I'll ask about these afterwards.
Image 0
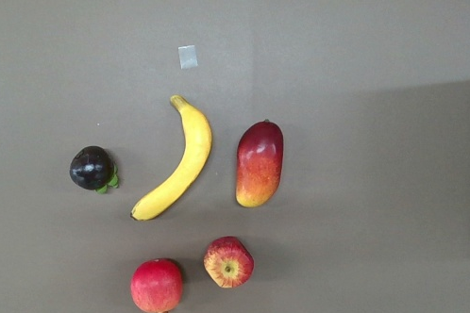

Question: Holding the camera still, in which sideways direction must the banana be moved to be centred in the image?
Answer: right

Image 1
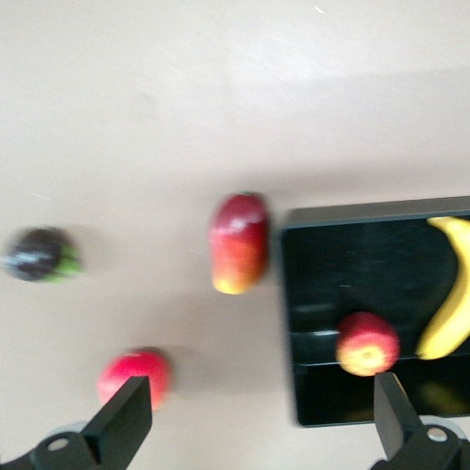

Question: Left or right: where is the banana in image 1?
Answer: right

